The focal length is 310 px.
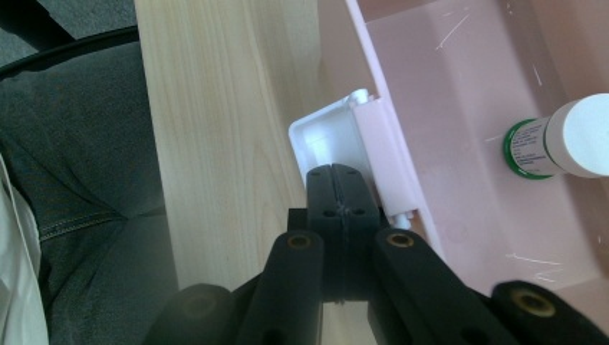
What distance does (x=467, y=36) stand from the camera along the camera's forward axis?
21.4cm

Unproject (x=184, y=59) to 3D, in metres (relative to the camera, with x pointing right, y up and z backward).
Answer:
(-0.087, 0.082, -0.226)

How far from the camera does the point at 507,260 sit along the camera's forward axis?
0.660ft

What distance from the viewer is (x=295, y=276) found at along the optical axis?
0.063 metres

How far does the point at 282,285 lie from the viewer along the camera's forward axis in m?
0.060

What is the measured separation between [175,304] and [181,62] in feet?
0.684

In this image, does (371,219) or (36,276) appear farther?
(36,276)

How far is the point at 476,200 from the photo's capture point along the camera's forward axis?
20.4cm

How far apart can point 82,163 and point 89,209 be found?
0.152 feet

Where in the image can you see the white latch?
(326, 141)

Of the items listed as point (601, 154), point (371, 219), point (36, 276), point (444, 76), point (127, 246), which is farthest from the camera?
point (127, 246)

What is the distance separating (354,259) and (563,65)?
0.716 ft

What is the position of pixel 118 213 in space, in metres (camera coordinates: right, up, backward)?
(-0.200, -0.045, -0.335)

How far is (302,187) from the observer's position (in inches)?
8.43

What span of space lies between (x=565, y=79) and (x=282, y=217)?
20.7 centimetres

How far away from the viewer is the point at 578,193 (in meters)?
0.198

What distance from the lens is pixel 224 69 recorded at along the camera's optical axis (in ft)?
0.734

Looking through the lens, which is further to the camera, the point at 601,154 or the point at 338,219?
the point at 601,154
